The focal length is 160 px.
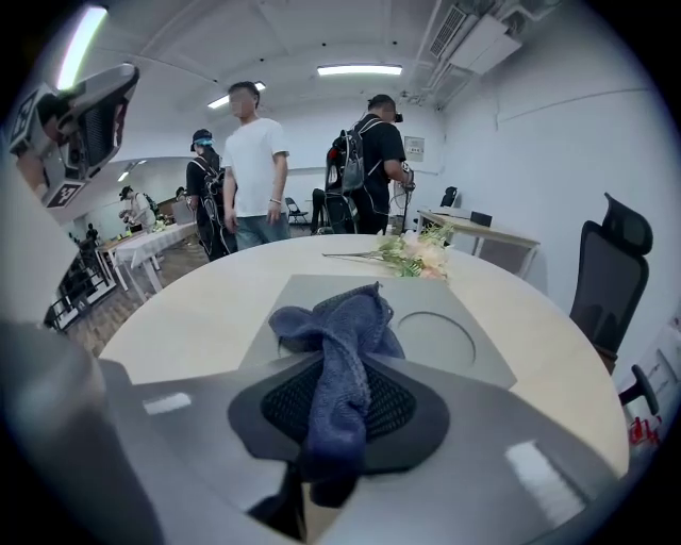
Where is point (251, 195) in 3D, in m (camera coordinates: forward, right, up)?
(0.941, -0.590, 0.513)

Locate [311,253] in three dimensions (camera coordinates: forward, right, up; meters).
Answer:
(0.474, -0.085, 0.053)

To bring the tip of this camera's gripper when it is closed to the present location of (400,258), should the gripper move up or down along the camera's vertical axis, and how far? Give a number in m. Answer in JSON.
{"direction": "up", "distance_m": 0.082}

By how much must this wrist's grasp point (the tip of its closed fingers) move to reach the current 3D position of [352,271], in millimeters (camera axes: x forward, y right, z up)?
(270, 38, 52)

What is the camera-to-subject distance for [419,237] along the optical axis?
30.5 cm

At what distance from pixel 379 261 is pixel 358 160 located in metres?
0.764

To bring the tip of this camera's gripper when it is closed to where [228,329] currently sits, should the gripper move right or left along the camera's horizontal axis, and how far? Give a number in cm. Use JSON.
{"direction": "left", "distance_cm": 16.4}

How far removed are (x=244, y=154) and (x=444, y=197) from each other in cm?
310.6

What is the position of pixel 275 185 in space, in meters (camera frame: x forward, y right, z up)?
(0.879, -0.396, 0.527)

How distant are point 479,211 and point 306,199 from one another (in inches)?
151.60

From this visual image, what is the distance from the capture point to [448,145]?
2.608 metres

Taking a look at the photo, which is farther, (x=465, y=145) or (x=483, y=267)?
(x=465, y=145)

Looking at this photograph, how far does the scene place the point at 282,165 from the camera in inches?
34.15

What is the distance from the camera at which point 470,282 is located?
33.1cm

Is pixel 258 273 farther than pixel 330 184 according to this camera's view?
No

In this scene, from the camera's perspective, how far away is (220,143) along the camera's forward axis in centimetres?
316.3

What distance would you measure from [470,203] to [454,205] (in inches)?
22.19

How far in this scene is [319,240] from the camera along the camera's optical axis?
591mm

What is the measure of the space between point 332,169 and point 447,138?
370.7 centimetres

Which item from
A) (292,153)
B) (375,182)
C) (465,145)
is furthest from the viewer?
(292,153)

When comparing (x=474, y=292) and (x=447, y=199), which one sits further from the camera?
(x=447, y=199)

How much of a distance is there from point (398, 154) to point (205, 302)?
1.104 metres

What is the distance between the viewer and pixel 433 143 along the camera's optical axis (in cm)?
288.4

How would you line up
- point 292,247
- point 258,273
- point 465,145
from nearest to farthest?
1. point 258,273
2. point 292,247
3. point 465,145

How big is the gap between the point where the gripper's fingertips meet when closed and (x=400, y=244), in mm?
294

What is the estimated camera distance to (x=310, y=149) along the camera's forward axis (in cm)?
338.3

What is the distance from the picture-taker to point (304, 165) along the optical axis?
11.851 ft
